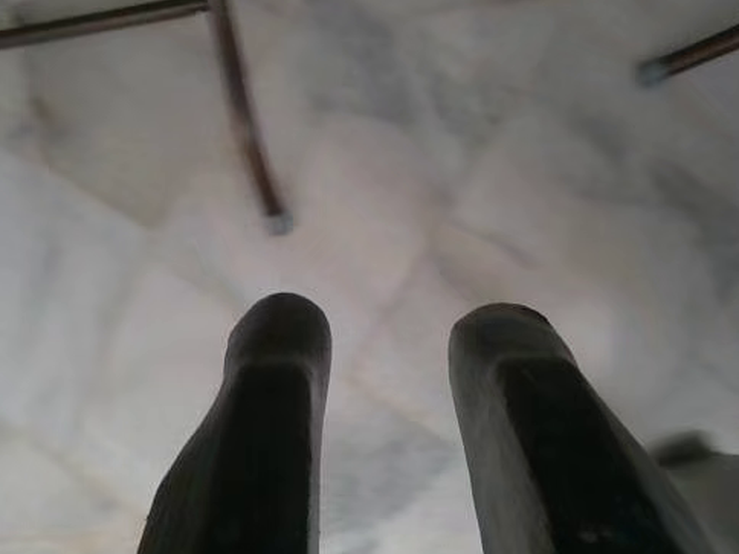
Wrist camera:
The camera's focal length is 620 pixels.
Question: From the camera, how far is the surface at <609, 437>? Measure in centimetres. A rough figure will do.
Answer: Around 7 cm.

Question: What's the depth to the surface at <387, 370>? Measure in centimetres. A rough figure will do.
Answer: Depth: 65 cm.

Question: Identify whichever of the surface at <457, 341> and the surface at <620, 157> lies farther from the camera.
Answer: The surface at <620, 157> is further.

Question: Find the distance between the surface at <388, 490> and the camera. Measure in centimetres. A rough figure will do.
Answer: Depth: 64 cm.

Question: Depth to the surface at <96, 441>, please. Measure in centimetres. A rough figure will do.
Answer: That's 69 cm.

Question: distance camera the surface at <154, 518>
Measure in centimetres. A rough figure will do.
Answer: The depth is 8 cm.

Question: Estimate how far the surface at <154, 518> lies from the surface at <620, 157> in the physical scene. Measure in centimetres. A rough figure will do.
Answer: Around 66 cm.

